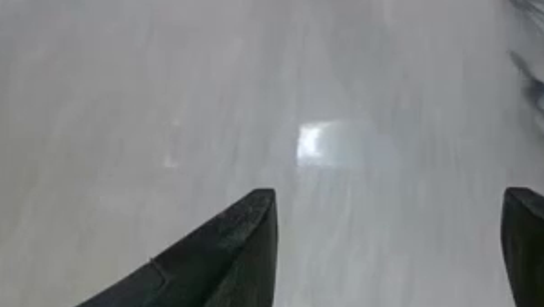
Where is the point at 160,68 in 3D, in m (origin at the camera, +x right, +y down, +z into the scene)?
(-0.059, -0.046, 0.319)

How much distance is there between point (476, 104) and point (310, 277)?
11.3 cm

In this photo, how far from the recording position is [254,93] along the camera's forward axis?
299 mm

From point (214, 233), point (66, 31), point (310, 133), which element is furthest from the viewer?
point (66, 31)

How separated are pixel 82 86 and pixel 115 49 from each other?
27mm

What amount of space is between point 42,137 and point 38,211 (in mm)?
42

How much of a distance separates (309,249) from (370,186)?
0.039m

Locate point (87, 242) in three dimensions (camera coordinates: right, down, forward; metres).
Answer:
(-0.081, 0.039, 0.273)

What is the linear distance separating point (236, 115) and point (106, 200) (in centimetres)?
7.2

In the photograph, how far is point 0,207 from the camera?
0.292 m

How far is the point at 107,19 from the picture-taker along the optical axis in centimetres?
34.7

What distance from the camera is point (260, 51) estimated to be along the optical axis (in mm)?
313

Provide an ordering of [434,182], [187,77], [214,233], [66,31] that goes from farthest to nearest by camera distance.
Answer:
[66,31]
[187,77]
[434,182]
[214,233]

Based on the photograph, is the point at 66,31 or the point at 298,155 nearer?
the point at 298,155

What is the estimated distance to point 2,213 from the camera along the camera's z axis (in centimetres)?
29.0

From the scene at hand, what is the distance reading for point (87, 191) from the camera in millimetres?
287

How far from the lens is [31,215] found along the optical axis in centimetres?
28.6

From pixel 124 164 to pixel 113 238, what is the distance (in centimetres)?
3.8

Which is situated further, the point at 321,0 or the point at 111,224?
the point at 321,0

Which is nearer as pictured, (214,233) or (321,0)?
(214,233)

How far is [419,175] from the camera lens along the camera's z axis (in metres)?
0.259

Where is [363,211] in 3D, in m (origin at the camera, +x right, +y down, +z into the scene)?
(0.040, 0.025, 0.255)

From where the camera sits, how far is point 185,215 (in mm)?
271
